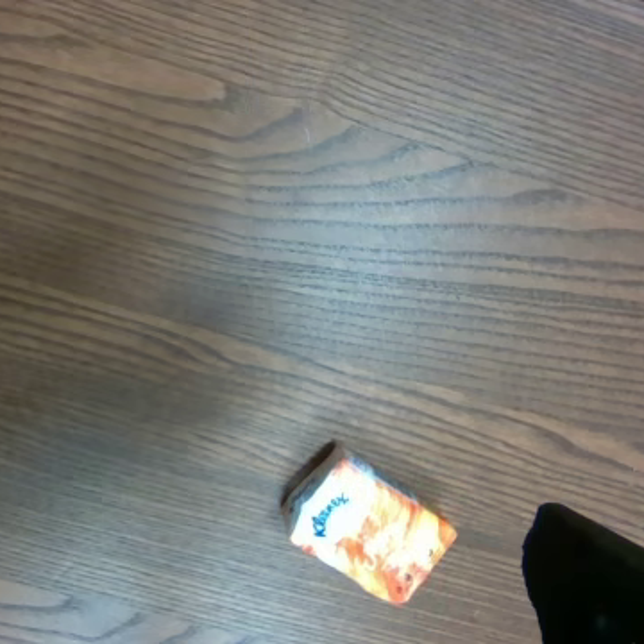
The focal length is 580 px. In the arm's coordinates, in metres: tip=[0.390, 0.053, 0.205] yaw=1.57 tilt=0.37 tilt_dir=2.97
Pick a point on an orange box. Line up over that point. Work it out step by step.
Orange box: pixel (358, 521)
Spot straight below the gripper: (220, 352)
Offset right in the image ≈ 0.071 m
Offset up in the image ≈ -0.083 m
Image right, in the arm's axes = (cos(yaw), sin(yaw)) = (cos(1.57), sin(1.57)) = (0.001, 1.000)
Image up, in the arm's axes = (-sin(yaw), cos(yaw)) = (-1.000, 0.001)
Move = offset right × image right + offset up × image up = 0.071 × (0.001, 1.000) + (-0.083) × (-1.000, 0.001) = (0.083, 0.071) m
Target = tip + move = (0.390, 0.053) + (0.083, 0.071) = (0.473, 0.124) m
Distance to move = √(0.083² + 0.071²) = 0.109 m
Lined up before moving (within 0.02 m)? 0.109 ≥ 0.02, so no
